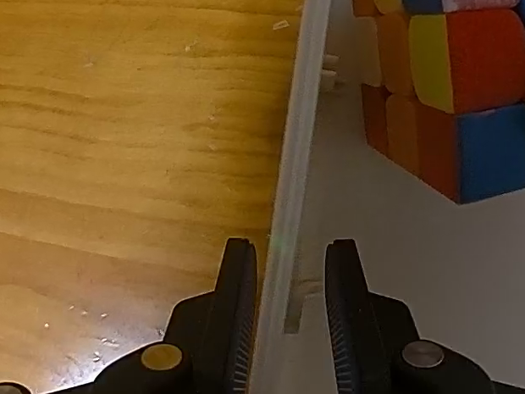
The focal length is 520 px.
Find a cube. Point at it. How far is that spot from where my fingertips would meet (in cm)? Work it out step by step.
Where the fingertips would meet: pixel (285, 259), depth ≈ 13.1 cm
Cube: pixel (468, 59), depth ≈ 11.2 cm
Ahead = object depth - fingertip depth = 11.2 - 13.1 = -1.9 cm
Right of the fingertips ≈ 4.2 cm
Down from the fingertips ≈ -4.9 cm
Total distance = √(ahead² + right² + down²) = √((-1.9)² + 4.2² + (-4.9)²) = 6.7 cm
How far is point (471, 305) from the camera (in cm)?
17.7
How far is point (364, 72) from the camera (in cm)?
17.7
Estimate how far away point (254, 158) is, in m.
0.19
